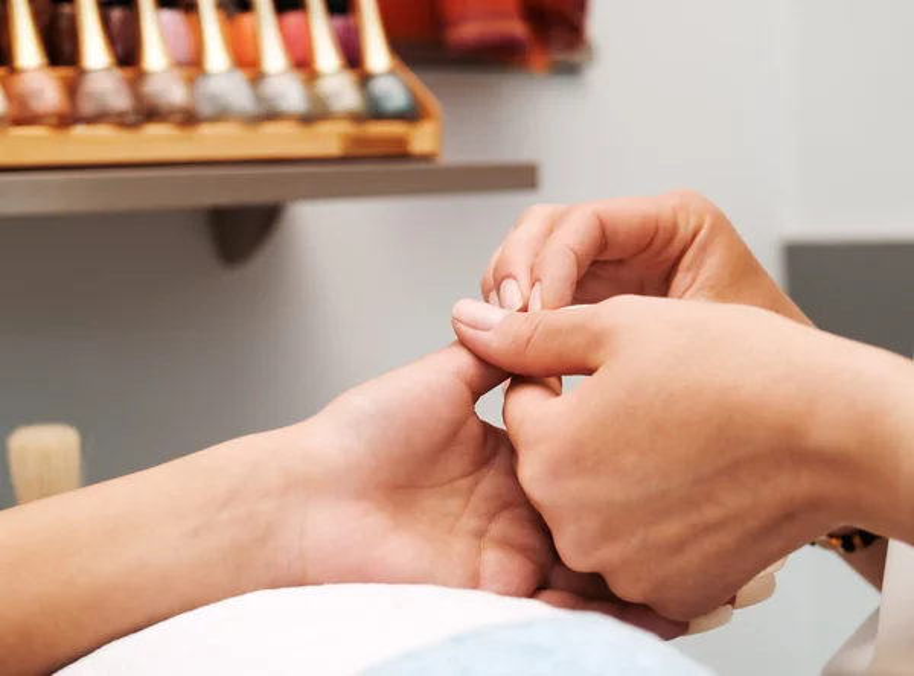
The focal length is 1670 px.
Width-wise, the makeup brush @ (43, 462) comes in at 33 millimeters.
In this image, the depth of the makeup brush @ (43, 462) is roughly 644 millimeters.
